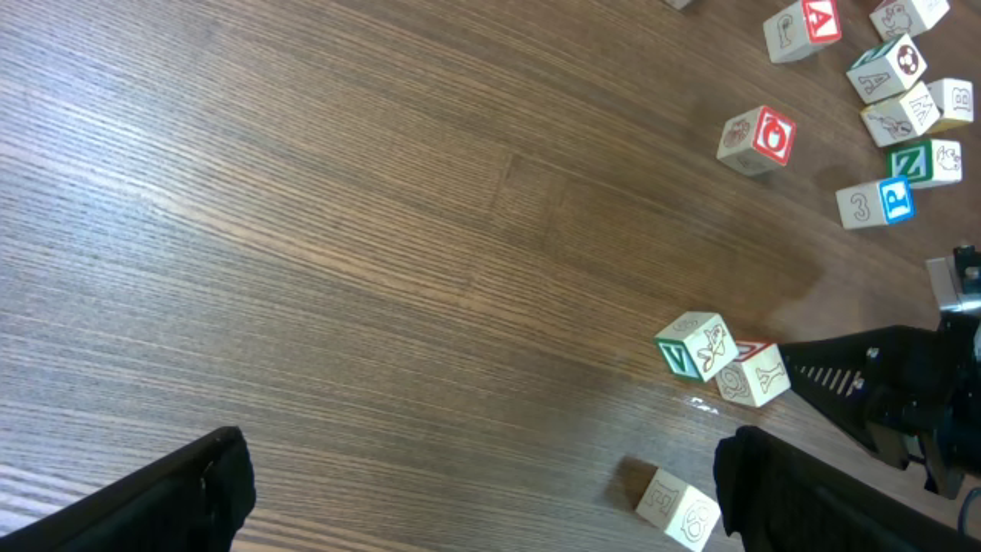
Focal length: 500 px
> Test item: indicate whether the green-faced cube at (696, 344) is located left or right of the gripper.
Right!
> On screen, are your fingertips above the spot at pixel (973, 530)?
Yes.
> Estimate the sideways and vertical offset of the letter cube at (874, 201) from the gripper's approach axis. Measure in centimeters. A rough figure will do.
Go 26 cm right and 3 cm down.
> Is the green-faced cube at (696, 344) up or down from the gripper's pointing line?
Shift down.
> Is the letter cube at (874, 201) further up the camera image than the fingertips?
Yes.
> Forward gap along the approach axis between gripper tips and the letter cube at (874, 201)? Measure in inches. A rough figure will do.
10 in.
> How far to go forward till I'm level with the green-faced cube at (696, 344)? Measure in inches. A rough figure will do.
That'd be 7 in.
